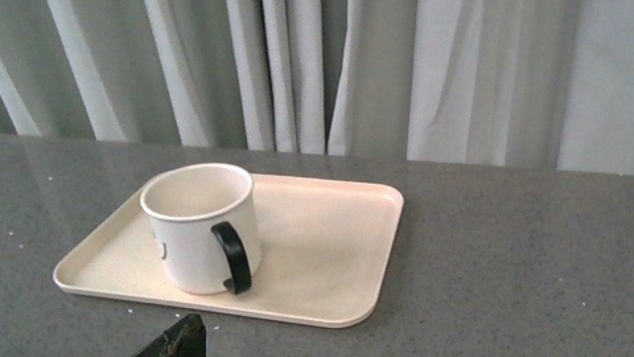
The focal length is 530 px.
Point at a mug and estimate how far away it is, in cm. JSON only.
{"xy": [226, 233], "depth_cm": 41.6}
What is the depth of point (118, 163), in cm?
69.5
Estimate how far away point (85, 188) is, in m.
0.636
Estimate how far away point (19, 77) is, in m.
0.727
